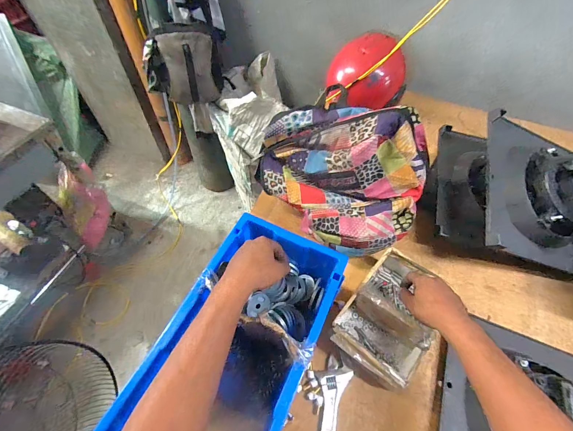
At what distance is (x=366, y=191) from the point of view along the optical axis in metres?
0.57

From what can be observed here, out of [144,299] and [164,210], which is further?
[164,210]

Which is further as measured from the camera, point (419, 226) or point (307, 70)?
point (307, 70)

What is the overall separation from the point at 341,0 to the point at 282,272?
1.04 meters

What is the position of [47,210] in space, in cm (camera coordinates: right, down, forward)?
(-108.2, -2.3, 127.0)

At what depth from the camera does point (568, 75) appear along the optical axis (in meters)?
0.97

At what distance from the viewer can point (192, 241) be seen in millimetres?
1644

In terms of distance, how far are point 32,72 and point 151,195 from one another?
82.4 centimetres

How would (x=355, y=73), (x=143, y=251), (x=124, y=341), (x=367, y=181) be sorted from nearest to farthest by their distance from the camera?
(x=367, y=181), (x=355, y=73), (x=124, y=341), (x=143, y=251)

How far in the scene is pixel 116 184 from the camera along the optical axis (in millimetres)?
1810

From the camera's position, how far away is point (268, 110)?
3.578 feet

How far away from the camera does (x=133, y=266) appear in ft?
4.96

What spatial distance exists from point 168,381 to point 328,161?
43.6 cm

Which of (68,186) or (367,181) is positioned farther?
(68,186)

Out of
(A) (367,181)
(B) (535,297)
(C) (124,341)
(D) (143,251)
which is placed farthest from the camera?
(D) (143,251)

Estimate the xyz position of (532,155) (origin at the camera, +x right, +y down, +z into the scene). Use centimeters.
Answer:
(49.9, -12.2, 57.1)

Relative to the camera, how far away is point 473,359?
0.37 meters

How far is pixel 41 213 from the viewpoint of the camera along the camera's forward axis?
4.101ft

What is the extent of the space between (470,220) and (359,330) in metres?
0.35

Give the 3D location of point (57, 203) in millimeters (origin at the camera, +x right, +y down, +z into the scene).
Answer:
(-1064, -58, 1302)

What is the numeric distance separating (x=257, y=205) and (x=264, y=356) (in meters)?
0.36

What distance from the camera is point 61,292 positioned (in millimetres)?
1292

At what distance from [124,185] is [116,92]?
58.2cm
